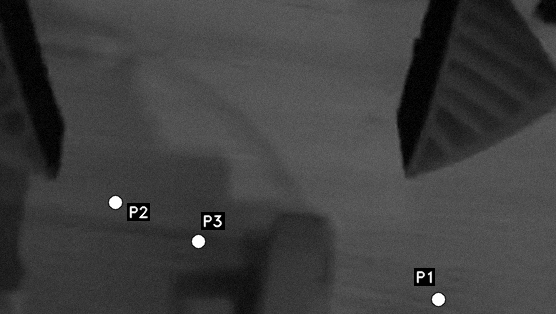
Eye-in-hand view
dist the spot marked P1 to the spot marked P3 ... 0.122 meters.
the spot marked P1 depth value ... 0.350 meters.
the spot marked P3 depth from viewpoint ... 0.346 meters.
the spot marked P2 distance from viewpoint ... 0.347 meters.
